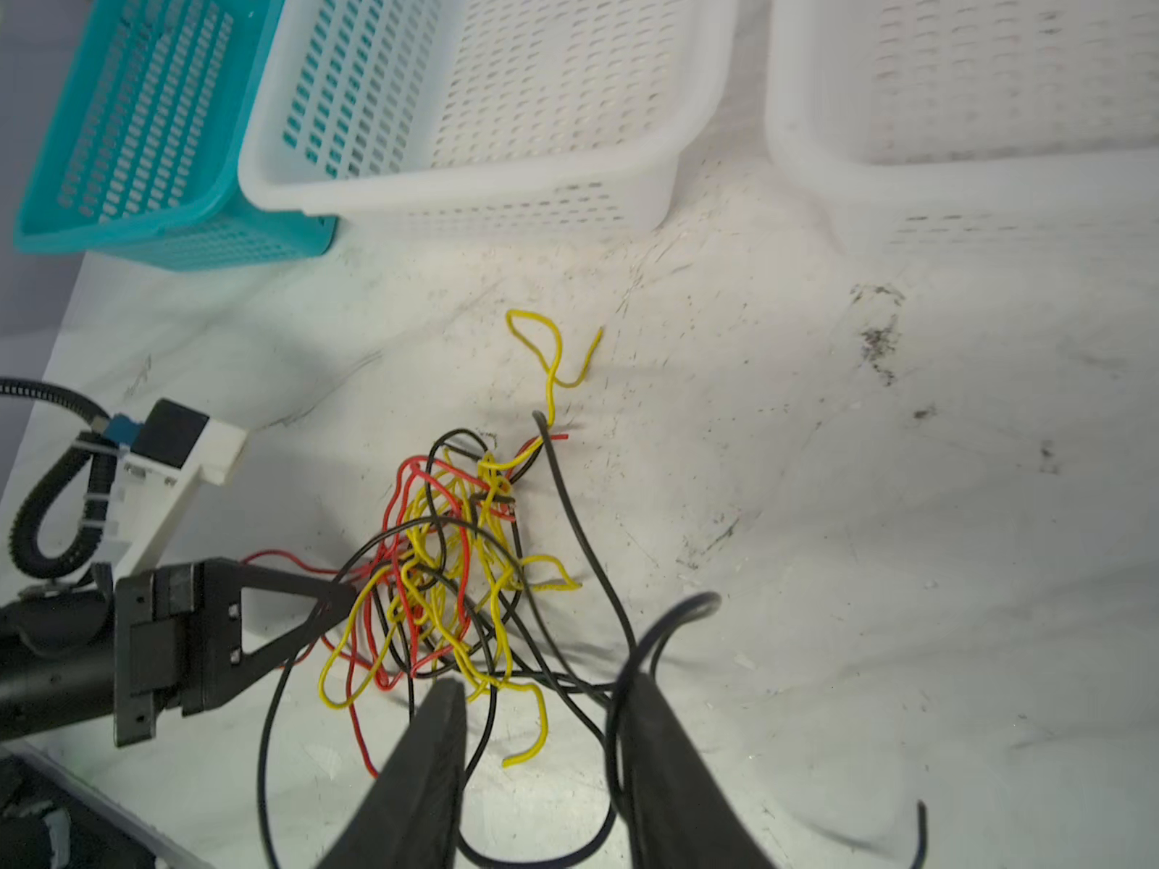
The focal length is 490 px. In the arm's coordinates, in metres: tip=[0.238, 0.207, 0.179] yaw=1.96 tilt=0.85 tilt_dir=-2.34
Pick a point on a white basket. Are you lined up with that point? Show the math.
White basket: at (456, 116)
Spot straight below the gripper: (670, 626)
Offset right in the image ≈ -0.126 m
Offset up in the image ≈ 0.331 m
Image right, in the arm's axes = (cos(yaw), sin(yaw)) = (cos(1.96), sin(1.96)) = (-0.379, 0.925)
Image up, in the arm's axes = (-sin(yaw), cos(yaw)) = (-0.925, -0.379)
Move = offset right · image right + offset up · image up = -0.126 · (-0.379, 0.925) + 0.331 · (-0.925, -0.379) = (-0.258, -0.242) m
Goal = tip + move = (0.238, 0.207) + (-0.258, -0.242) = (-0.020, -0.035) m
Length of the move = √((-0.258)² + (-0.242)²) = 0.354 m
Lined up (within 0.02 m)? 0.354 ≥ 0.02, so no
